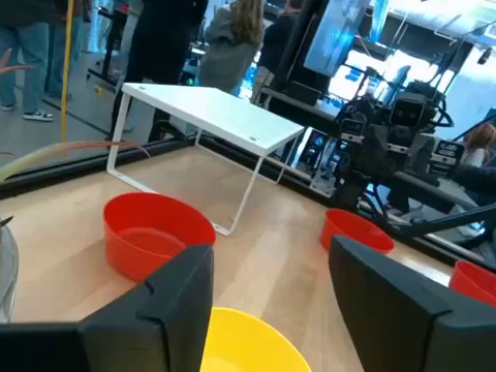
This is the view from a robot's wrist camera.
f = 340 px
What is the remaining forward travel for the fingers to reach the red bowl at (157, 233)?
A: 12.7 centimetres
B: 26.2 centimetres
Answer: B
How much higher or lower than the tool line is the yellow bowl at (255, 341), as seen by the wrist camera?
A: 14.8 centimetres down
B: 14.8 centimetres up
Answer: A
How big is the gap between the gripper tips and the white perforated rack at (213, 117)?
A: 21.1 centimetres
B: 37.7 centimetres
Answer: B
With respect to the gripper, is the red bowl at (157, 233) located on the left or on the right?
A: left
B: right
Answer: A
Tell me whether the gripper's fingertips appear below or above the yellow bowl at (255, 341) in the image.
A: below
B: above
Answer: B
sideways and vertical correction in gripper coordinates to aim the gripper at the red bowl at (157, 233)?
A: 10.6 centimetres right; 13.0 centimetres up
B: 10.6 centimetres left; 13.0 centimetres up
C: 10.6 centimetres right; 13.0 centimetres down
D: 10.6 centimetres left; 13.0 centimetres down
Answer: D
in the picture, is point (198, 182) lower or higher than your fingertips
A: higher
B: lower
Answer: A
